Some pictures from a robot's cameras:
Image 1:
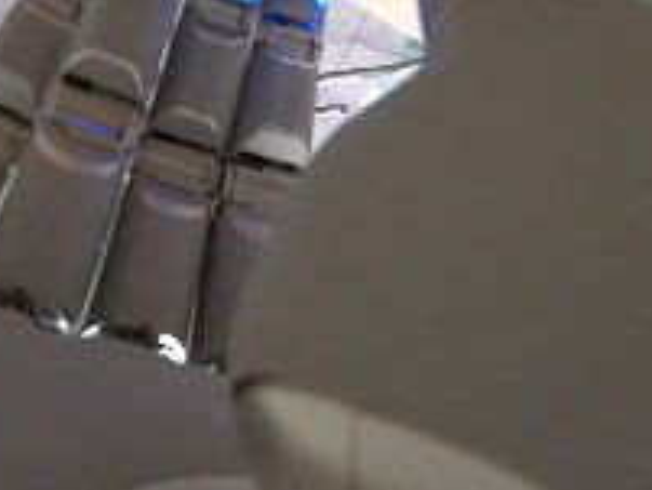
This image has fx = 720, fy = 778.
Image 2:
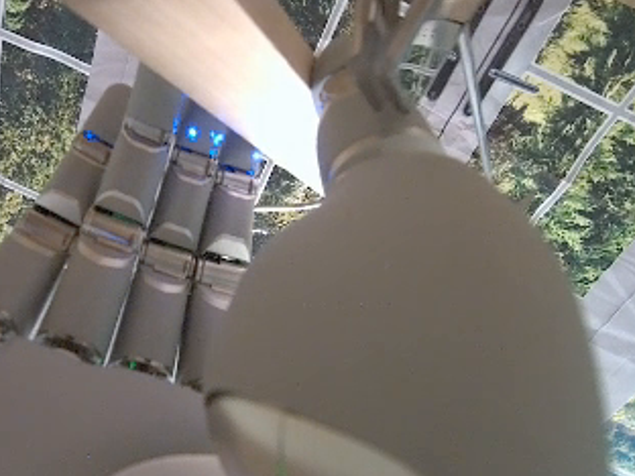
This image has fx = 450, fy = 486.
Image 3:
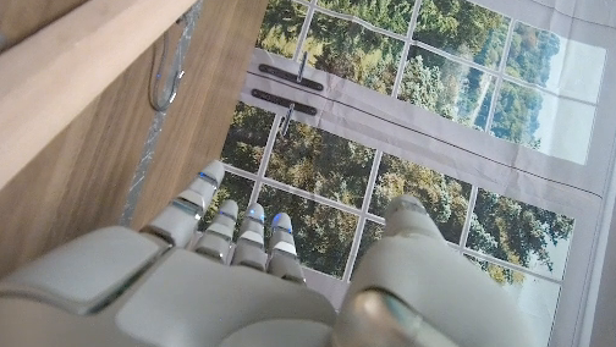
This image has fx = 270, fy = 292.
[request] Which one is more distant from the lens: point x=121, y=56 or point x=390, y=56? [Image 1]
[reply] The farther one is point x=390, y=56.
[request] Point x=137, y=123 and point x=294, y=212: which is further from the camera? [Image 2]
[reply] Farther: point x=294, y=212
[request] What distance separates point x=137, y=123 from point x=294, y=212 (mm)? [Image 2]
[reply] Straight line: 504 millimeters.
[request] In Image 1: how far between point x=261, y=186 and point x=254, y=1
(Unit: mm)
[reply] Straight line: 36 millimeters.
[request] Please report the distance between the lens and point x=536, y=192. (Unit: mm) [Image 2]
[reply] Estimated at 646 millimeters.
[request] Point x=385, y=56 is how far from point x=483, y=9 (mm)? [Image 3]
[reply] roughly 226 millimeters
